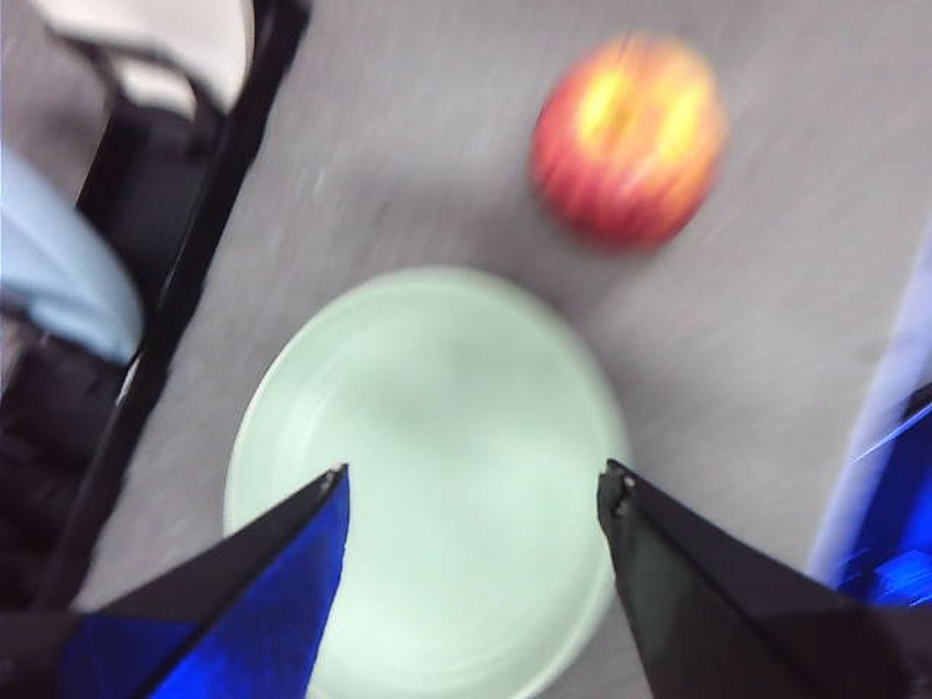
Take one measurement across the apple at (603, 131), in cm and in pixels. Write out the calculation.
Physical size ~ 7.0 cm
Edge pixels: (540, 112), (716, 165)
Size in the image = sqrt((716 - 540)**2 + (165 - 112)**2) = 184 px
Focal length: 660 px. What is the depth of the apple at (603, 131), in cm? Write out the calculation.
Distance from the camera = focal length * physical size / size in the image = 660 * 7.0 / 184 = 25.1 cm
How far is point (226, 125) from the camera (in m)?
0.378
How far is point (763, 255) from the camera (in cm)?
27.6
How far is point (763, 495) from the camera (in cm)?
26.6
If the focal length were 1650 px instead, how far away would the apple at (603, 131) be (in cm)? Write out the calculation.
Distance from the camera = focal length * physical size / size in the image = 1650 * 7.0 / 184 = 62.8 cm
